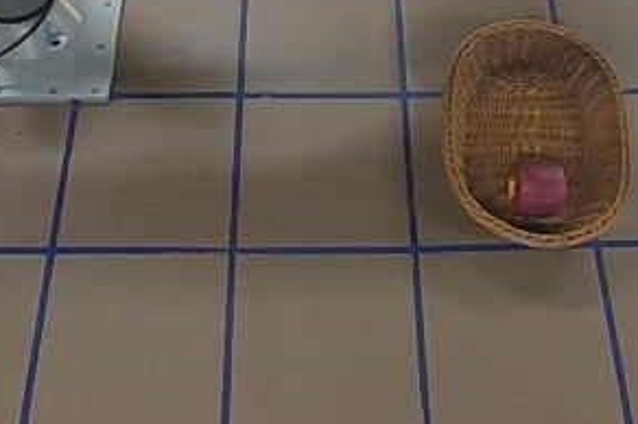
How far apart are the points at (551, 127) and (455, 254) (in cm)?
23.4
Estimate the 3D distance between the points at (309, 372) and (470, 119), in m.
0.41
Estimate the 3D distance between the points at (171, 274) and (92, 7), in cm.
45.1
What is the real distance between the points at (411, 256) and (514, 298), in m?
0.14
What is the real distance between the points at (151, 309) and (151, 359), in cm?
6.4
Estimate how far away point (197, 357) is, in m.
1.00
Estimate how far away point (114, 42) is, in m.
1.22
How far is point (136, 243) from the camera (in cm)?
106.7
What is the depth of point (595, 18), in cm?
124.6
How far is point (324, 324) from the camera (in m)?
1.01
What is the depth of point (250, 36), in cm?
123.2
